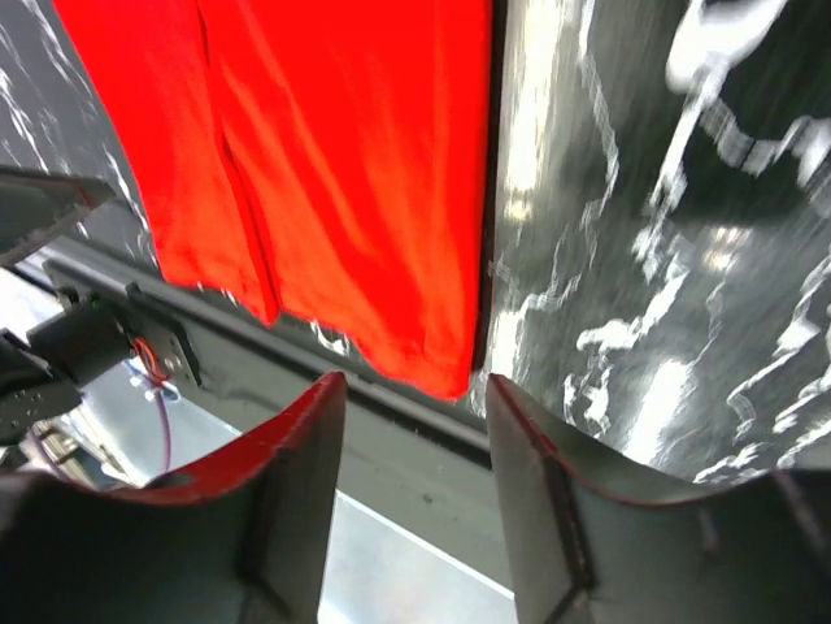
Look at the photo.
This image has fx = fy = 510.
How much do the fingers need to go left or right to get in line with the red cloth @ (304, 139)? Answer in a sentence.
The left/right displacement of the red cloth @ (304, 139) relative to the tool tip is 4.7 centimetres to the left.
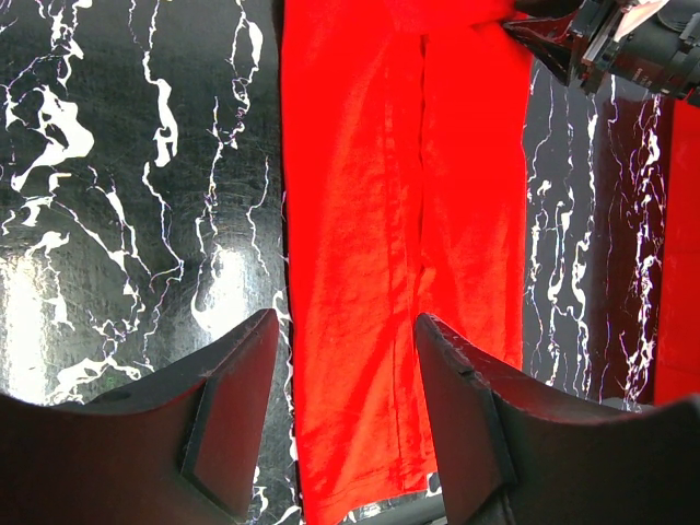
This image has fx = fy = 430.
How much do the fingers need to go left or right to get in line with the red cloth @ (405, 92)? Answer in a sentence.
The left/right displacement of the red cloth @ (405, 92) relative to the tool tip is 4.2 centimetres to the right.
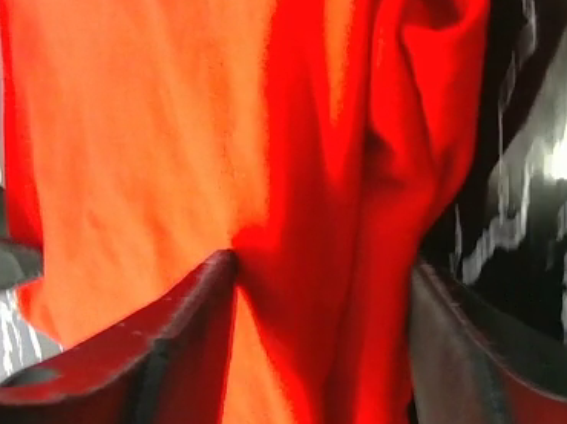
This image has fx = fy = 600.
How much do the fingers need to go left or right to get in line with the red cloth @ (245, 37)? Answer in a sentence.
The left/right displacement of the red cloth @ (245, 37) relative to the tool tip is 1.6 centimetres to the left.
